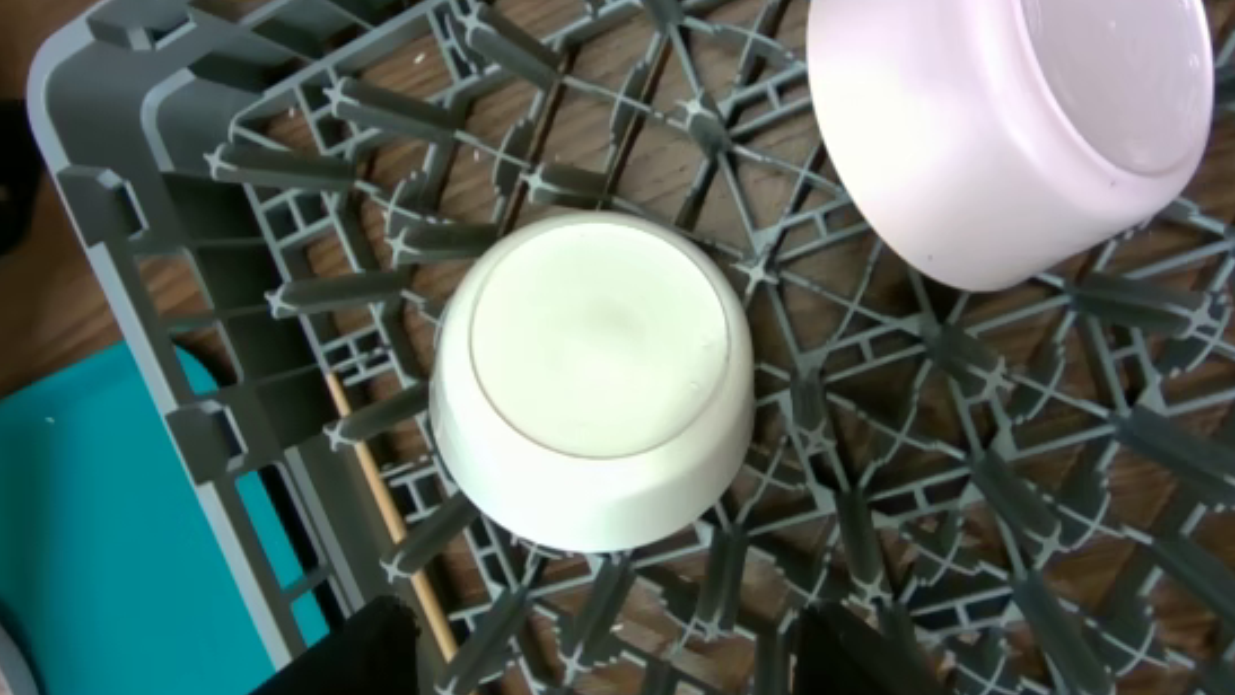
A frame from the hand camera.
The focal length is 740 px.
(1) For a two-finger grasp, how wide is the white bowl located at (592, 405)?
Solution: Approximately 9.9 cm.
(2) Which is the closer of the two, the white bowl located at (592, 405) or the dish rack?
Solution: The white bowl is closer to the camera.
